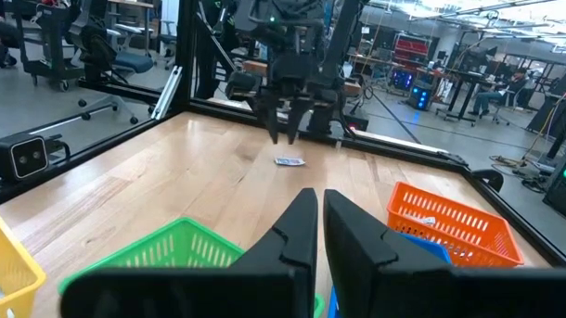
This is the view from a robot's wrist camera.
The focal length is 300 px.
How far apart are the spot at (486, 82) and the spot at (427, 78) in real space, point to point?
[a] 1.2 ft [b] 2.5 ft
b
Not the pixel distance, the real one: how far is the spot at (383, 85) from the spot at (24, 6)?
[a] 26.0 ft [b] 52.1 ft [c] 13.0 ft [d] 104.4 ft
c
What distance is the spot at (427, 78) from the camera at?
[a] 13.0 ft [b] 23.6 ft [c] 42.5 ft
a
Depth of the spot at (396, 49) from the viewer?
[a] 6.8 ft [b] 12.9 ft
b
